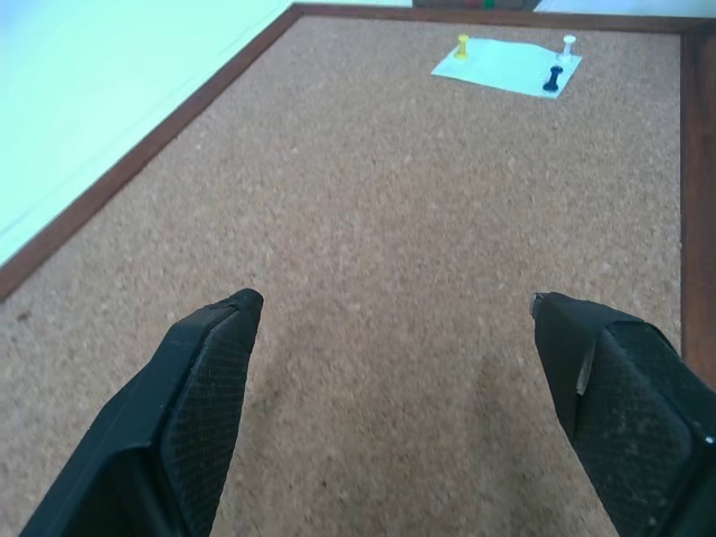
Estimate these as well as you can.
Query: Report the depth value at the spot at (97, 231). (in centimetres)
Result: roughly 21.4 centimeters
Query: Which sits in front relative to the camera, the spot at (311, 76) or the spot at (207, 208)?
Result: the spot at (207, 208)
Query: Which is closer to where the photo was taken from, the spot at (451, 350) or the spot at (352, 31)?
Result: the spot at (451, 350)
